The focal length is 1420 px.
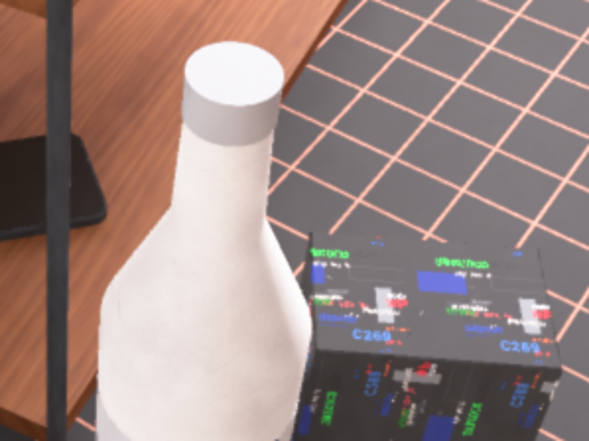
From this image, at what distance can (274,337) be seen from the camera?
49.3cm

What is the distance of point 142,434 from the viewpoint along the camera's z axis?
1.680 feet

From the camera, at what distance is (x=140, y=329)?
0.489 metres

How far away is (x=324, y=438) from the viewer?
58.6 centimetres

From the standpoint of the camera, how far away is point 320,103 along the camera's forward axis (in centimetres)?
89.7
